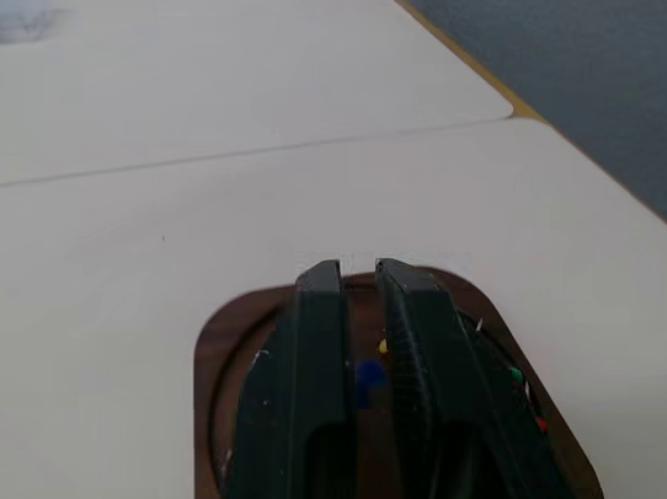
Prompt: Distance of the spot at pixel 608,60 from the lens? Reply in plain English.
Response: The distance between the camera and the spot at pixel 608,60 comes out to 0.401 m.

Prompt: Give an estimate of the distance between the spot at pixel 652,17 and the spot at pixel 608,60. Reply in plain English.
Response: The direct distance between the spot at pixel 652,17 and the spot at pixel 608,60 works out to 0.045 m.

Prompt: The spot at pixel 62,19 to the spot at pixel 388,266, how far? Reply in plain English.
Response: In the real scene, the spot at pixel 62,19 and the spot at pixel 388,266 are separated by 0.436 m, point to point.

Prompt: Can you tell how far the spot at pixel 62,19 is from the camera? Reply in plain English.
Response: The distance from the camera to the spot at pixel 62,19 is 0.392 m.

Prompt: What distance is the spot at pixel 388,266 from the camera at? Reply in plain English.
Response: In camera coordinates, the spot at pixel 388,266 has a depth of 0.090 m.

Prompt: The spot at pixel 170,414 and the spot at pixel 500,10: distance? Reply in plain English.
Response: A string stretched from the spot at pixel 170,414 to the spot at pixel 500,10 would measure 0.507 m.

Prompt: Depth estimate for the spot at pixel 500,10, please. Reply in plain English.
Response: The spot at pixel 500,10 sits 0.490 m from the camera.

